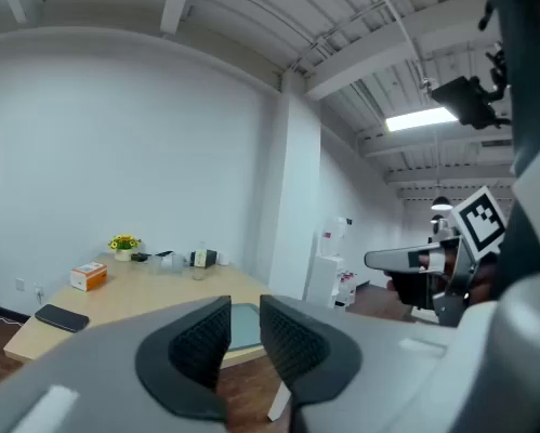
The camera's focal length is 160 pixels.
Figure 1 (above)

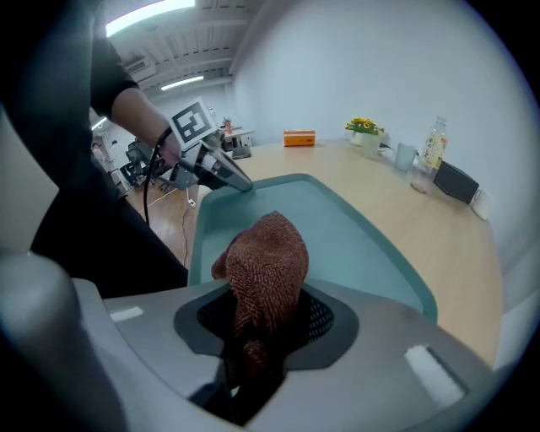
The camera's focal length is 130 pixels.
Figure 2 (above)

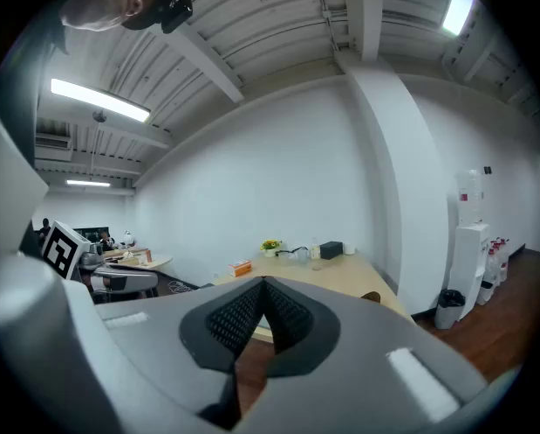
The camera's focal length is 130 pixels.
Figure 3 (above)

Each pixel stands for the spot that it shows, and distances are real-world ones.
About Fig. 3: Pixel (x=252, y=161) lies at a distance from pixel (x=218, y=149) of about 1.9 feet.
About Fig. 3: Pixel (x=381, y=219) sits 3.4 feet from the camera.
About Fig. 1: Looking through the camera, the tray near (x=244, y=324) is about 1.7 feet away.
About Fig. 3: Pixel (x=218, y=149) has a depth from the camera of 5.3 feet.
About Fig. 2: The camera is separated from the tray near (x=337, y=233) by 0.6 feet.
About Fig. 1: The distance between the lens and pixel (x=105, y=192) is 2.5 feet.
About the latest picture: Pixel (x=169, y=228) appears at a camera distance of 6.8 feet.
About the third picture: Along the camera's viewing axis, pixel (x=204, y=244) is 5.8 feet out.
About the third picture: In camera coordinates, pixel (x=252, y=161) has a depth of 4.7 feet.
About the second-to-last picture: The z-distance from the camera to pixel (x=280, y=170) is 1.2 feet.
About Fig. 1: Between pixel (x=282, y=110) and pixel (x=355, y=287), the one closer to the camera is pixel (x=282, y=110).
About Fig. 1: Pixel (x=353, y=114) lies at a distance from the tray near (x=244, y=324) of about 10.5 feet.
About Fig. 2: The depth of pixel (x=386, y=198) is 0.7 feet.
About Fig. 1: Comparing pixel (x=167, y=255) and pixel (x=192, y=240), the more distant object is pixel (x=192, y=240).
